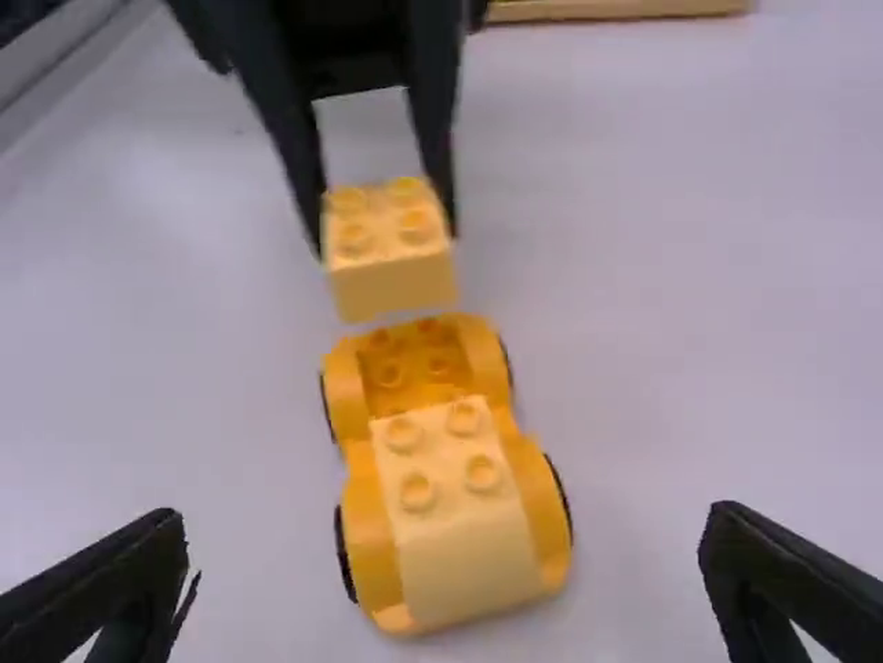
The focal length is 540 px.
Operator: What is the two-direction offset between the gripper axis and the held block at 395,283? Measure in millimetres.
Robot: 13 millimetres to the left; 24 millimetres up
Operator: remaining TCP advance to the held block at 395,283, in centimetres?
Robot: About 6.1 centimetres
